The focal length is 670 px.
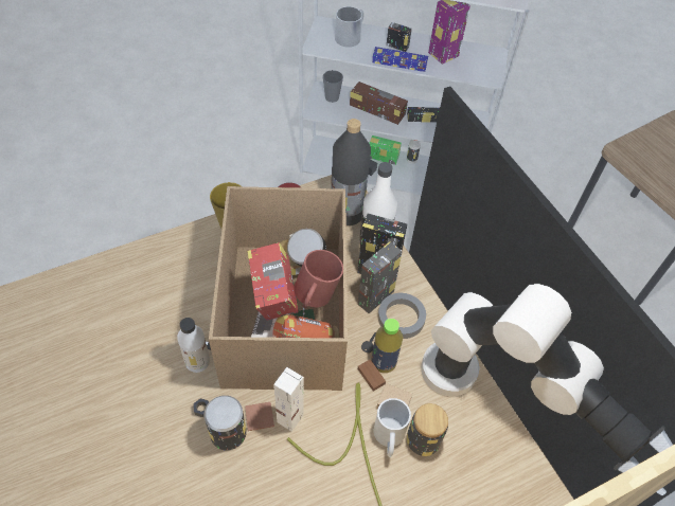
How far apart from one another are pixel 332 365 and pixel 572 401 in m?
0.458

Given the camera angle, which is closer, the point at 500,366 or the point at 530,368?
the point at 530,368

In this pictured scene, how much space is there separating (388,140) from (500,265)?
1.160 meters

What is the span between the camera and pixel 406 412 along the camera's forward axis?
1348 mm

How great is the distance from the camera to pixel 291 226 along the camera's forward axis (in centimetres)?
158.9

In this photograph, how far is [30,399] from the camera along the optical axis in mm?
1409

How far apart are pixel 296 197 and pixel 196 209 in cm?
126.7

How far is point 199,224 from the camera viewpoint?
169.5 cm

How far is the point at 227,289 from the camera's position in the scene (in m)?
1.471

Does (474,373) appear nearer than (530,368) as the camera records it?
Yes

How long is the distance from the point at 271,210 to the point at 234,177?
1.295 meters

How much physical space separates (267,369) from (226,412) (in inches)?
4.84

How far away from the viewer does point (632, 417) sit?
120.6 centimetres

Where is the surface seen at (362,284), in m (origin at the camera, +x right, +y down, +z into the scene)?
(0.056, 0.069, 1.495)

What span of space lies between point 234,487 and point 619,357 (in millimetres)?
867

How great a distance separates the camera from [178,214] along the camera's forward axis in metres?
2.662

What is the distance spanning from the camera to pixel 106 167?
9.156 ft

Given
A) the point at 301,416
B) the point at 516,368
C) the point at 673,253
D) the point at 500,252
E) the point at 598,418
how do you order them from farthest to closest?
the point at 673,253 → the point at 516,368 → the point at 500,252 → the point at 301,416 → the point at 598,418

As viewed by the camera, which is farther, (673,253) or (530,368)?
(673,253)

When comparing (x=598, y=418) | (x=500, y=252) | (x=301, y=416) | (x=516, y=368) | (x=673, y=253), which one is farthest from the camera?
(x=673, y=253)

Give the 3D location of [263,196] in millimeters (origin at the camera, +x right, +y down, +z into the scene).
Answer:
(-165, -126, 1502)

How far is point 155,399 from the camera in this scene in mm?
1420

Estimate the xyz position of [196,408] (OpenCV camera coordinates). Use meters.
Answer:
(-0.292, 0.321, 1.397)
